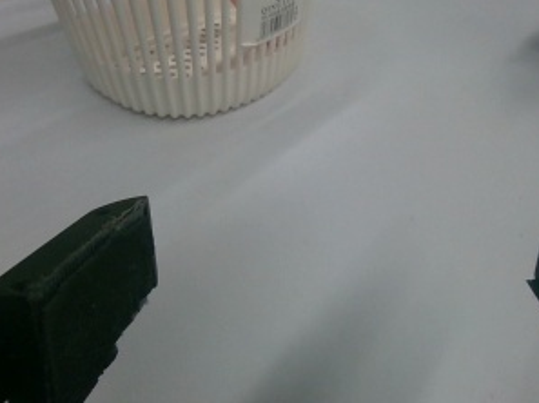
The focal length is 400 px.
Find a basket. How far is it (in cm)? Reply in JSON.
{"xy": [189, 40], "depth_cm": 19.3}
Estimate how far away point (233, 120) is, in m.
0.239
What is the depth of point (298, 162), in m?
0.223
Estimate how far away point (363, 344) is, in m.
0.161
